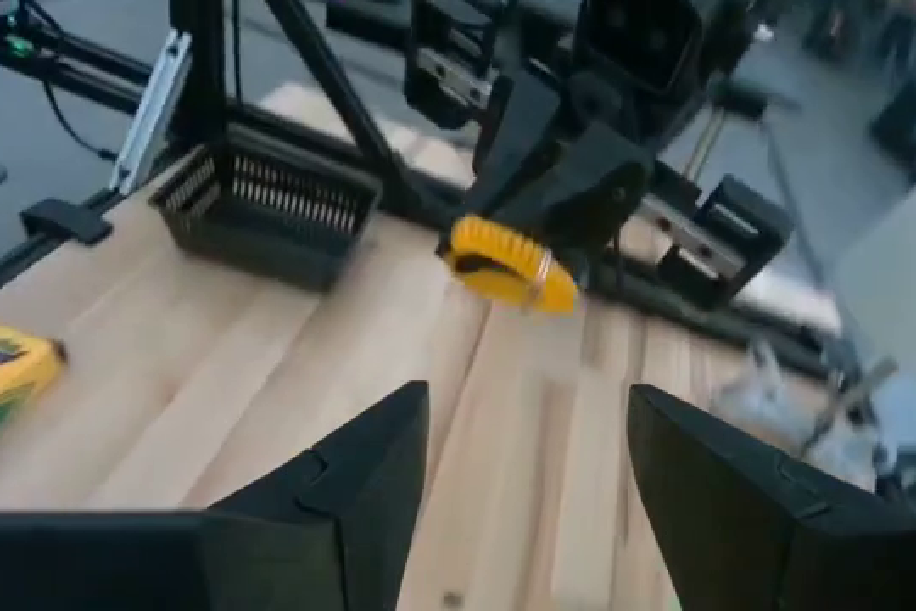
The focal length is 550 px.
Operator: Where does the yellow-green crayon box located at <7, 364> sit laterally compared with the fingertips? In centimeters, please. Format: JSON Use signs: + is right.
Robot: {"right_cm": -29.8}
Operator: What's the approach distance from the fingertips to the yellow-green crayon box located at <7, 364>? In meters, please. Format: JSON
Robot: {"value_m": 0.196}
